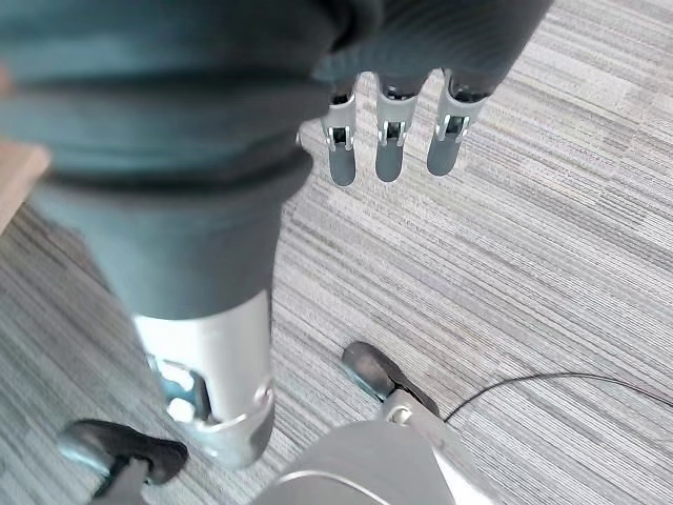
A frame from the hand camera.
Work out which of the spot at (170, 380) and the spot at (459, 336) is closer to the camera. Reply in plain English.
Between the spot at (170, 380) and the spot at (459, 336), the one more in the foreground is the spot at (170, 380).

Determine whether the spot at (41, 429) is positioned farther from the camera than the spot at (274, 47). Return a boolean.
True

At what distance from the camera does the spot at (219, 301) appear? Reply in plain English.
The estimated depth of the spot at (219, 301) from the camera is 2.5 inches.

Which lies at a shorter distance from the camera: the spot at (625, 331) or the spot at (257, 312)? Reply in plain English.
In the depth comparison of the spot at (625, 331) and the spot at (257, 312), the closer one is the spot at (257, 312).

